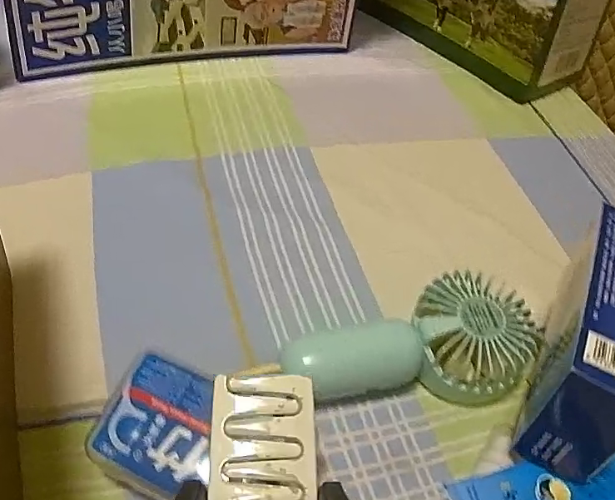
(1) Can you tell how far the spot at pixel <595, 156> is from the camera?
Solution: Roughly 19.2 inches
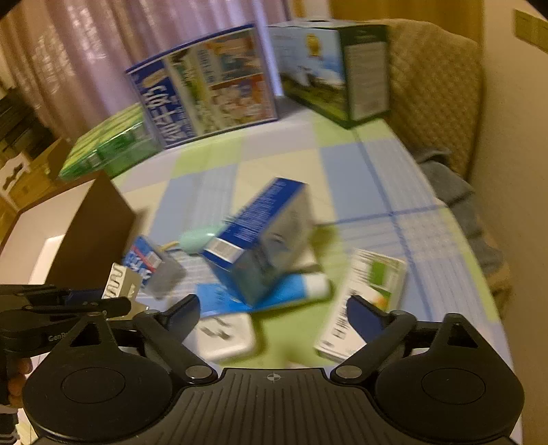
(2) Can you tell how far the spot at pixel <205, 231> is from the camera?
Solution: Roughly 13.1 inches
